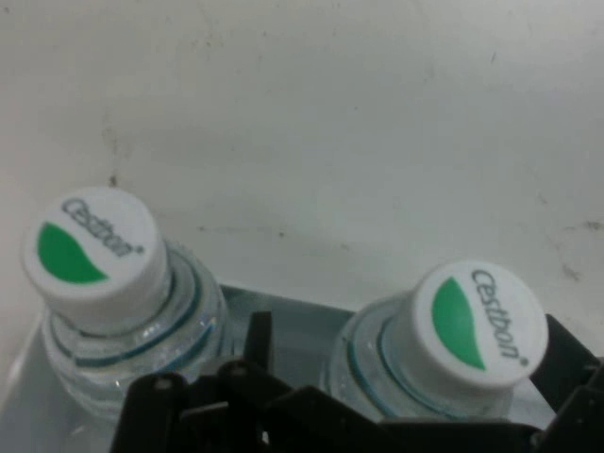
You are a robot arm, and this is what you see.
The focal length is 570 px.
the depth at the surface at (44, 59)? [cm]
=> 39.6cm
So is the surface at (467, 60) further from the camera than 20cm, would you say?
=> yes
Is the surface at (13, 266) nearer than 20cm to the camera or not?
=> no
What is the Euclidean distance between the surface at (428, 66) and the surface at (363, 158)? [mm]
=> 94mm
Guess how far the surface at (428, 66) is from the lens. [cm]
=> 40.9cm
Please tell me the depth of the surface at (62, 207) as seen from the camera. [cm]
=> 13.4cm
